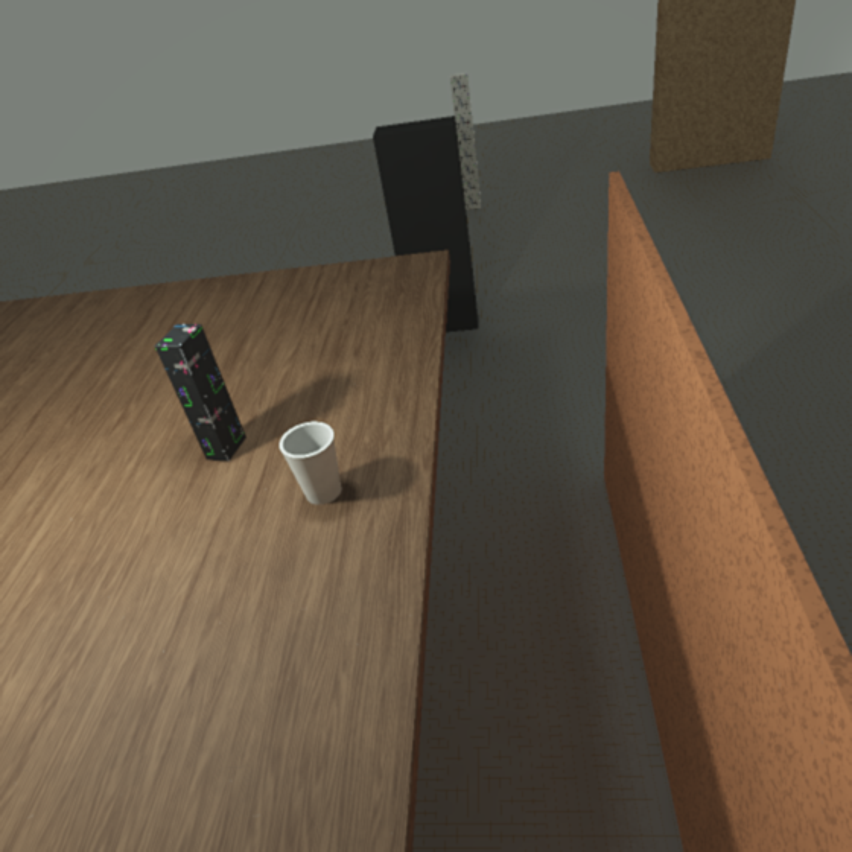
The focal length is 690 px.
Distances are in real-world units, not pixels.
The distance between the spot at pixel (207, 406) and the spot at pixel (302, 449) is 0.164 m.
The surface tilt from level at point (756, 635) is 90°.
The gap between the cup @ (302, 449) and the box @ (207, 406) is 0.148 m.
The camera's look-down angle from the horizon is 38°.
